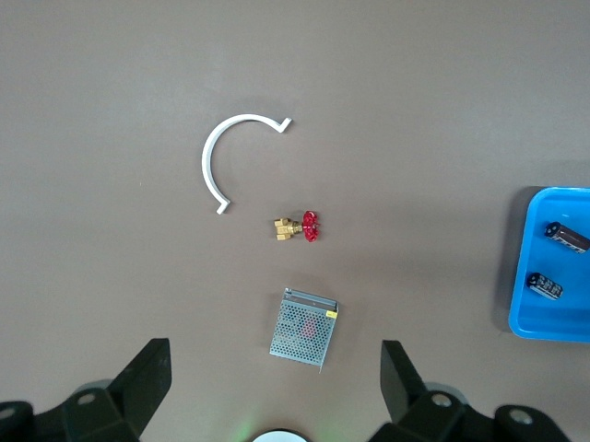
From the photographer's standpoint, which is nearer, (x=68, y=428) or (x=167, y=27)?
(x=68, y=428)

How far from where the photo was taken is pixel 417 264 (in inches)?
24.91

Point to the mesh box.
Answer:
(304, 328)

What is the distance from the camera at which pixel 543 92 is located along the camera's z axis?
56.4cm

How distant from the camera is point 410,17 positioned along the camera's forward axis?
21.85 inches

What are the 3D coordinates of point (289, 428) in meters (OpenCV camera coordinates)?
(-0.016, 0.410, 0.713)

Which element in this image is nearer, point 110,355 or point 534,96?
point 534,96

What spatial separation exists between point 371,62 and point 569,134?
341 mm

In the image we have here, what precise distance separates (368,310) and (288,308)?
0.488 feet

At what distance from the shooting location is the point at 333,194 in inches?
24.32

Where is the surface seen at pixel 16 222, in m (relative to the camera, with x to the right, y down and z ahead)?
(-0.529, -0.005, 0.664)

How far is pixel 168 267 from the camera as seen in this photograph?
2.177ft

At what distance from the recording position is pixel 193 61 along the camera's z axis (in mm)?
589

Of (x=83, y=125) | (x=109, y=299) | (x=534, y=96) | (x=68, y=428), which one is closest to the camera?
(x=68, y=428)

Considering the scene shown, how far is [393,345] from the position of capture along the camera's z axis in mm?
142

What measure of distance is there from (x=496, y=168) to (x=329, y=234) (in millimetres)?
299

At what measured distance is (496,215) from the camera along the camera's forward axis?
60.7 centimetres

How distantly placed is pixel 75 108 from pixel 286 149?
0.38 meters
